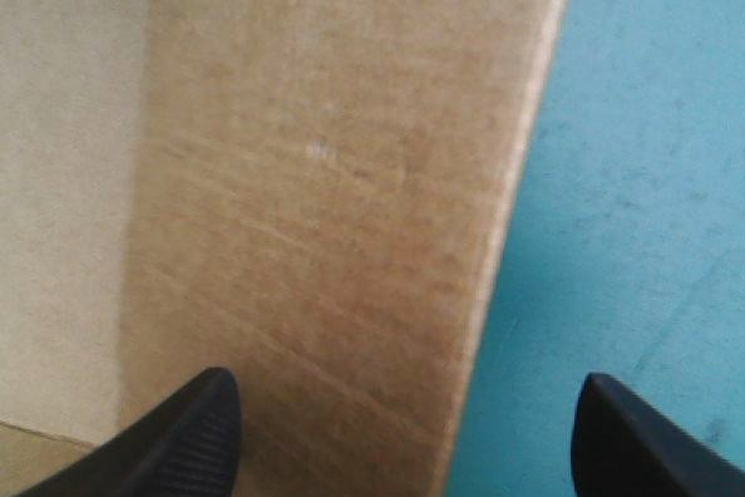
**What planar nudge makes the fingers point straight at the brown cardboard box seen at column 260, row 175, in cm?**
3cm left, 4cm up

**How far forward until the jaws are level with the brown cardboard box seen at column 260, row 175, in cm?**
2cm

